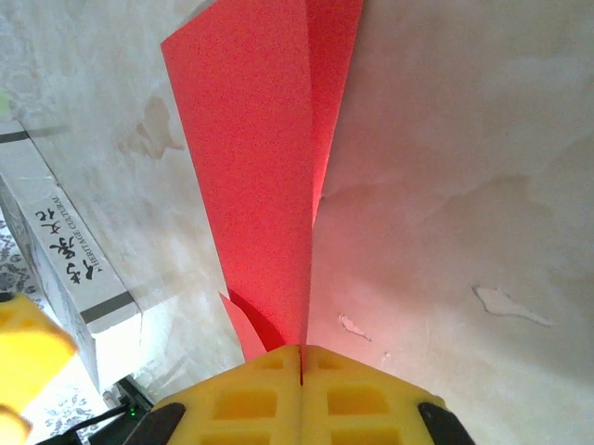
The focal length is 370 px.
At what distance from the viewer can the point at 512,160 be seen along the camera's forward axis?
0.073 m

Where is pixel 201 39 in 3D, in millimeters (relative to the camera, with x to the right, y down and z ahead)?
(-31, -60, 117)

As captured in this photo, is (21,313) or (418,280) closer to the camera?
(418,280)

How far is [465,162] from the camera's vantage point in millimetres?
79

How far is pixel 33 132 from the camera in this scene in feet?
1.196

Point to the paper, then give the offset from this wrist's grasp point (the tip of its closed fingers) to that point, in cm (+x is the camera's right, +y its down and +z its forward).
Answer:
(255, 148), offset (-1.4, -6.0, 2.4)

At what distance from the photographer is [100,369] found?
337mm

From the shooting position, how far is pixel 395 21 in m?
0.079

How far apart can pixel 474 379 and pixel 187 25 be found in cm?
14.1

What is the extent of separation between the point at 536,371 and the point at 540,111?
0.059m

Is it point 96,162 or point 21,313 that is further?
point 96,162

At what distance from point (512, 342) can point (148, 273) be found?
0.237m

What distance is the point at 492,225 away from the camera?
0.262ft

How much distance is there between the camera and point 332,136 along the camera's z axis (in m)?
0.099

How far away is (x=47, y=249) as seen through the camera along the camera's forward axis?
317 mm

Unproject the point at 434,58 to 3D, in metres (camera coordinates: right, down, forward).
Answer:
(0.029, -0.035, 0.076)

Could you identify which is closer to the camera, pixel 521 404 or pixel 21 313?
pixel 521 404

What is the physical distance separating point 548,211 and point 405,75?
4.1 centimetres
